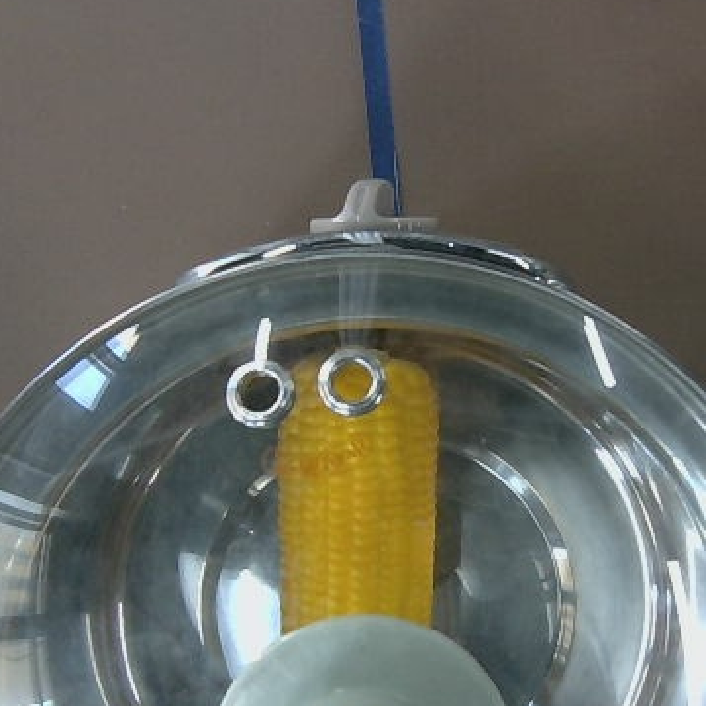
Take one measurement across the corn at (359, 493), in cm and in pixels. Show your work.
Actual size ≈ 4.8 cm
Edges: (281, 493), (436, 493)
Size in the image = 436 − 281 = 155 px
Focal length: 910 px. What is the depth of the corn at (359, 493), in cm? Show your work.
Distance = focal length × actual size ÷ size in the image = 910 × 4.8 ÷ 155 = 28.2 cm
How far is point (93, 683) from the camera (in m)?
0.271
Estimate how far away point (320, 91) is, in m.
0.348
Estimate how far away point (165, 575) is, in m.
0.296
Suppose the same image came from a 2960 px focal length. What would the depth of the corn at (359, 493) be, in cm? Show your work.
Distance = focal length × actual size ÷ size in the image = 2960 × 4.8 ÷ 155 = 91.7 cm
